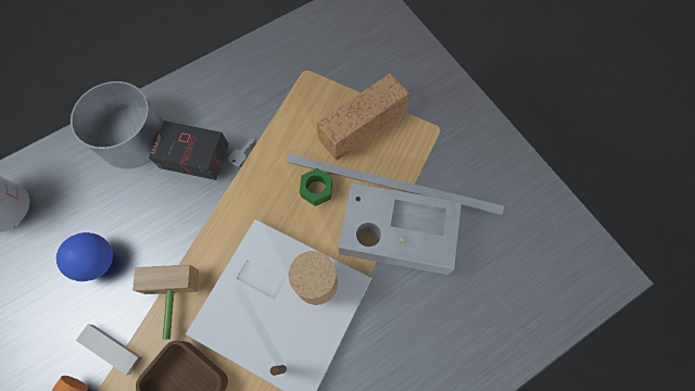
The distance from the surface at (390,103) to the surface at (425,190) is 12 cm.
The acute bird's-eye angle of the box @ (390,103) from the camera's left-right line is 38°.
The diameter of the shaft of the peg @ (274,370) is 1 cm.
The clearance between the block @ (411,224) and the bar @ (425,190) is 1 cm.
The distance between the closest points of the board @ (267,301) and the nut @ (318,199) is 5 cm.
